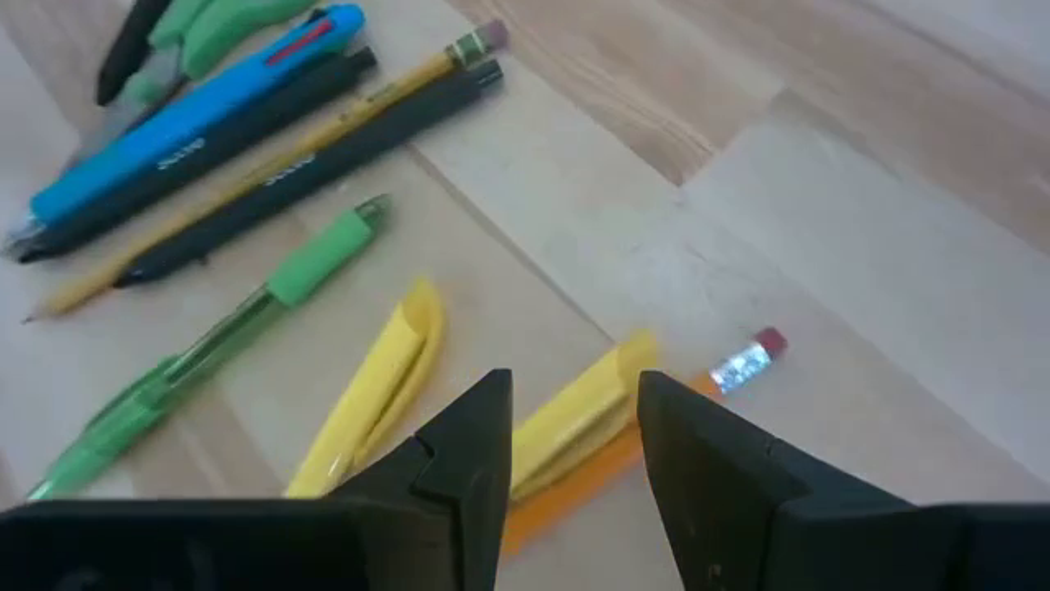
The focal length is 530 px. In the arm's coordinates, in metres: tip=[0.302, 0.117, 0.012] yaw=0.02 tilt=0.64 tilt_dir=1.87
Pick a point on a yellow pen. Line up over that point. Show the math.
Yellow pen: pixel (396, 368)
Spot straight below the gripper: (589, 400)
Offset right in the picture ≈ -0.052 m
Offset up in the picture ≈ 0.008 m
Picture right, in the arm's axes = (cos(yaw), sin(yaw)) = (cos(0.02), sin(0.02)) = (1.000, 0.020)
Picture up, in the arm's axes = (-sin(yaw), cos(yaw)) = (-0.020, 1.000)
Move = offset right × picture right + offset up × picture up = -0.052 × (1.000, 0.020) + 0.008 × (-0.020, 1.000) = (-0.052, 0.007) m
New position = tip + move = (0.302, 0.117) + (-0.052, 0.007) = (0.250, 0.124) m
Length of the move = √((-0.052)² + 0.007²) = 0.052 m
Lined up before the move (within 0.02 m)? 0.052 ≥ 0.02, so no
